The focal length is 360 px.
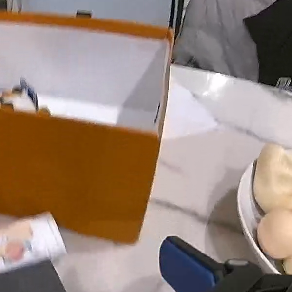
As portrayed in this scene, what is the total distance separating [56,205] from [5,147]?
0.07m

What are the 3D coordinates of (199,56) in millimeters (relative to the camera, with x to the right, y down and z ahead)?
(148, -231, 937)

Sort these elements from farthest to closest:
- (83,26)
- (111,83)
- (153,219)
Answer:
(111,83), (83,26), (153,219)

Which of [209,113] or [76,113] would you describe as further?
[209,113]

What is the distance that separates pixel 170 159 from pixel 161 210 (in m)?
0.08

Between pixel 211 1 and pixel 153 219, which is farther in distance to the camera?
pixel 211 1

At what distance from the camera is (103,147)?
24.7cm

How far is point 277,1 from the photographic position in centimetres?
77.7

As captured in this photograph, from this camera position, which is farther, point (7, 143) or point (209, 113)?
point (209, 113)

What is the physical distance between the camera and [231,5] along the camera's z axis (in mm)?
874

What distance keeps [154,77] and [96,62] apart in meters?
0.07

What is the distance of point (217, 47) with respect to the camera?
3.019 feet

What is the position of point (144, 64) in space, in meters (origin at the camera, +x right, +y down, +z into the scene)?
(0.001, -0.097, 0.432)

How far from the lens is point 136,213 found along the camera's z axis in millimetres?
282

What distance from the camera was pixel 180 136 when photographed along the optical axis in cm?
44.6

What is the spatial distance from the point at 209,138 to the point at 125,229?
198mm

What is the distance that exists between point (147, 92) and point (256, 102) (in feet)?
0.63

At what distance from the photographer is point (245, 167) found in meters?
0.42

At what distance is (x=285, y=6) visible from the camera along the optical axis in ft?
2.52

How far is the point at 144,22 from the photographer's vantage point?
191.1cm

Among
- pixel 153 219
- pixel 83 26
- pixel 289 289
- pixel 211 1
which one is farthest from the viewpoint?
pixel 211 1

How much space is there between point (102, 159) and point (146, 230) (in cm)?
10.3

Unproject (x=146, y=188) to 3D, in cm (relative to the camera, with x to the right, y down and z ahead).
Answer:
(0.0, 3.0, 26.5)
